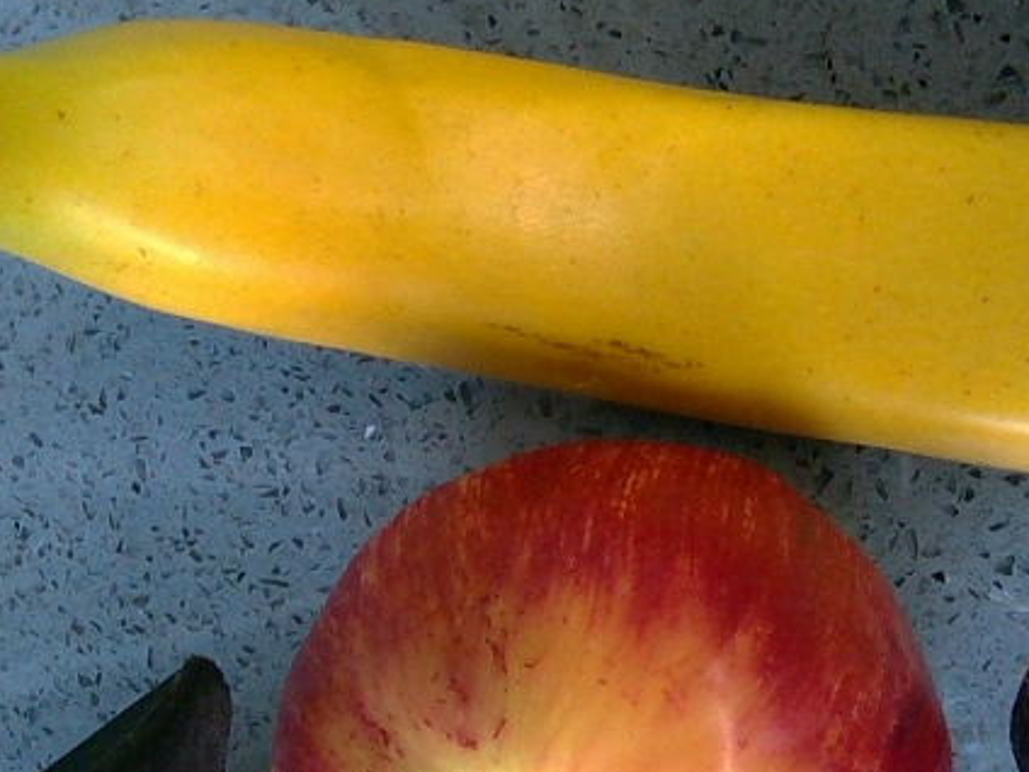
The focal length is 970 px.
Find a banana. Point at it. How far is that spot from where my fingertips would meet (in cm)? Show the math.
Where the fingertips would meet: at (606, 696), depth ≈ 10.2 cm
Banana: at (1027, 297), depth ≈ 9.9 cm
Forward = object depth − fingertip depth = 9.9 − 10.2 = -0.3 cm
Right of the fingertips ≈ 4.3 cm
Down from the fingertips ≈ -4.1 cm
Distance = √(forward² + right² + down²) = √((-0.3)² + 4.3² + (-4.1)²) = 5.9 cm
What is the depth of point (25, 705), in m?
0.180
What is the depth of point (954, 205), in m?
0.102
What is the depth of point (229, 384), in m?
0.165
